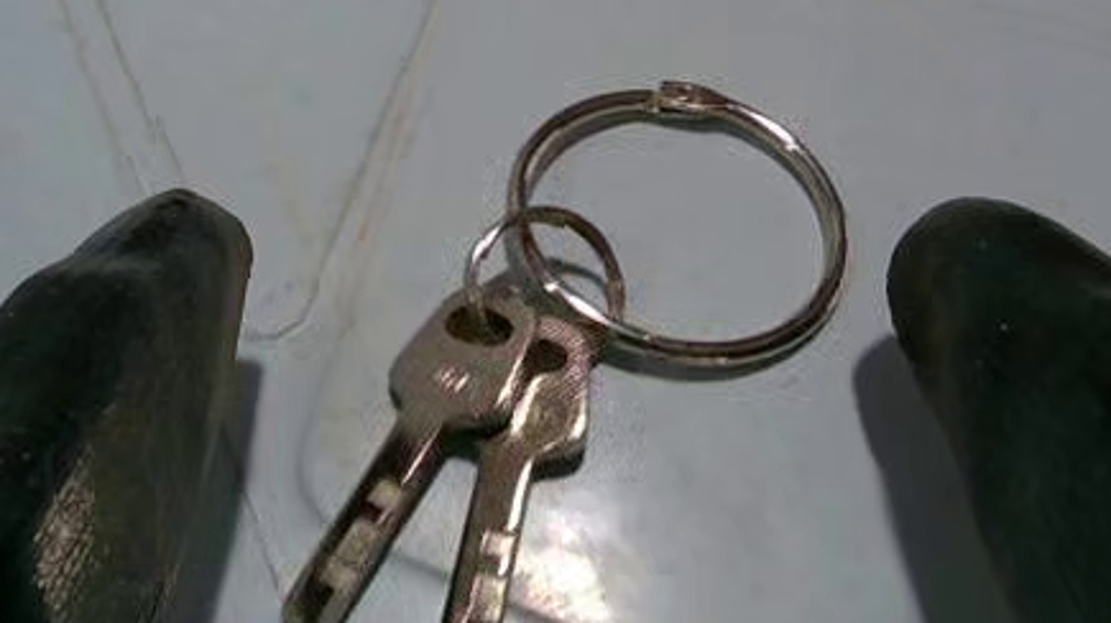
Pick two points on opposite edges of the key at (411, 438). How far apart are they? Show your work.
Actual size ~ 3.8 cm
Edges: (288, 592), (522, 302)
Apparent size = sqrt((522 - 288)**2 + (592 - 302)**2) = 373 px
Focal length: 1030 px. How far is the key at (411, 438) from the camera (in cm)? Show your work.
Depth = focal length * actual size / apparent size = 1030 * 3.8 / 373 = 10.5 cm
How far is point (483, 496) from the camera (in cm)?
10.1
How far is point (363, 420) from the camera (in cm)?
10.7
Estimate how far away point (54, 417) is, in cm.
6.4
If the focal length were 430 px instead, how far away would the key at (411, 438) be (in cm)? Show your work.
Depth = focal length * actual size / apparent size = 430 * 3.8 / 373 = 4.4 cm
